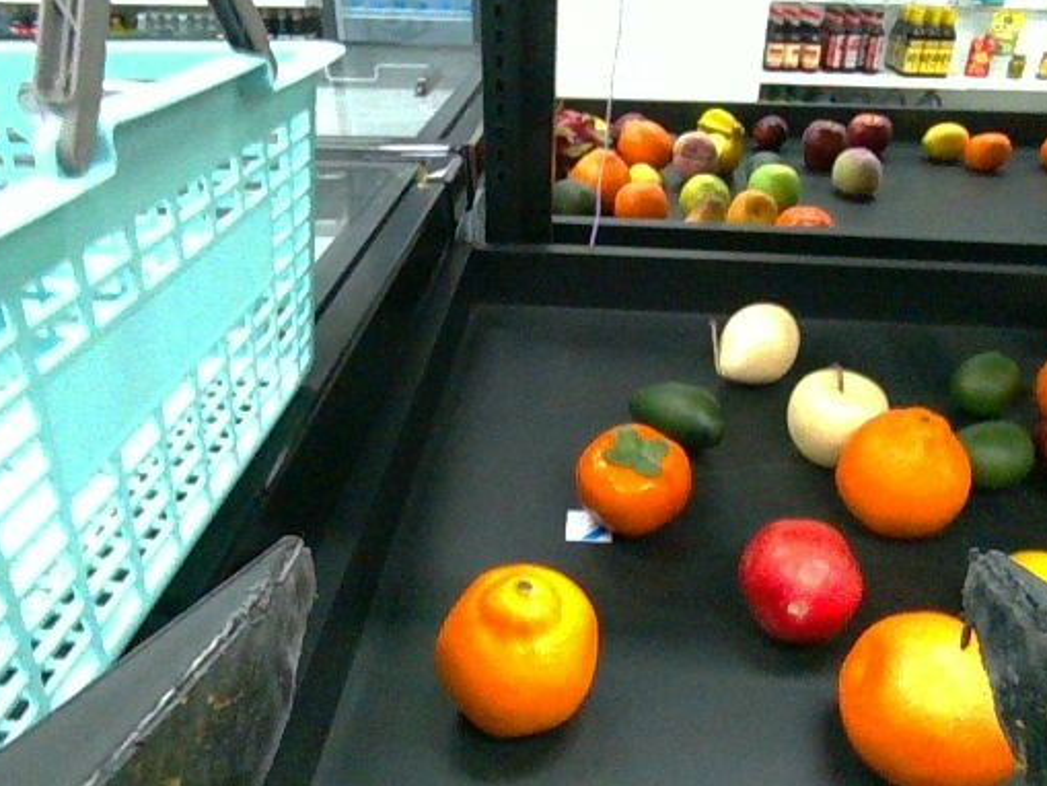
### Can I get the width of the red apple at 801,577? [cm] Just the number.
7.4

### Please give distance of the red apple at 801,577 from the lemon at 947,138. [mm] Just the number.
1378

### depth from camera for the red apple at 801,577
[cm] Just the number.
51.8

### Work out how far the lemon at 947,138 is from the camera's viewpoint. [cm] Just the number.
159.1

